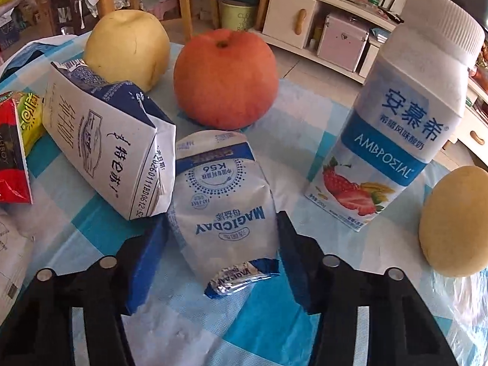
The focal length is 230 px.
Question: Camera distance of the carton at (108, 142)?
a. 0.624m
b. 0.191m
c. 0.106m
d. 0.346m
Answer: c

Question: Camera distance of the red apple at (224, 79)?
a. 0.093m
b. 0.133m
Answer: b

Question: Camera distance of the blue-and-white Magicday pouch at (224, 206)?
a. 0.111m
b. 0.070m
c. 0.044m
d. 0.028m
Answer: a

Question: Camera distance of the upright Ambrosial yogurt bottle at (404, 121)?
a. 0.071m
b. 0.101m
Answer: a

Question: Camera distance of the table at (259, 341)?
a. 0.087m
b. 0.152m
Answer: a

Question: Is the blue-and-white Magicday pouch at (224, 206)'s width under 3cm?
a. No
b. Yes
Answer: a

